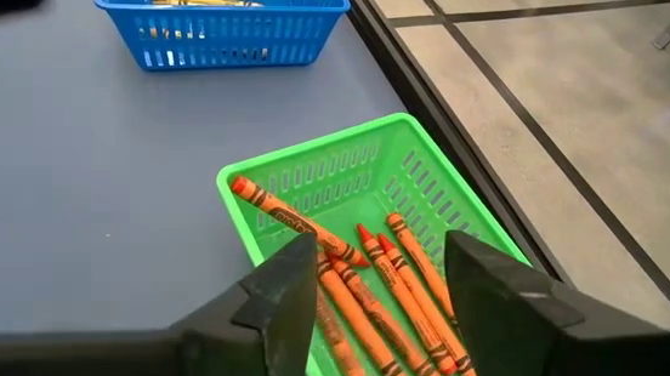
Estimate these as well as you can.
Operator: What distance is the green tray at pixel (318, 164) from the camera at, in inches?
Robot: It's roughly 8.0 in from the lens.
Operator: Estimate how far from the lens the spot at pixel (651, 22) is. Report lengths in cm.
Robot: 231.1 cm from the camera.
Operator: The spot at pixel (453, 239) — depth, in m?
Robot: About 0.098 m from the camera.
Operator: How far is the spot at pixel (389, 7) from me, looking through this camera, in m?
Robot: Roughly 1.825 m from the viewpoint.
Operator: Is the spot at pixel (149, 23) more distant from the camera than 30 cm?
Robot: No.
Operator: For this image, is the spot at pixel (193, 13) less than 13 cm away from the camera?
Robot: No.
